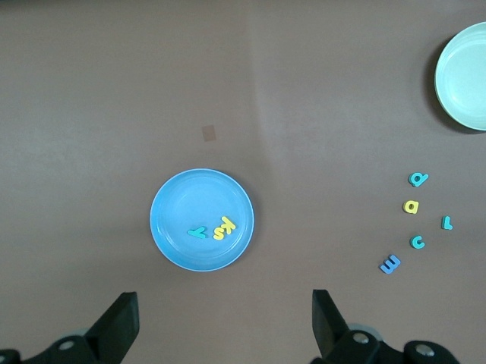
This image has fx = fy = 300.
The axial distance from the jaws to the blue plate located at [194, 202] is 41.1 cm.
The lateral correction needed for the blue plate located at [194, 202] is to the left.
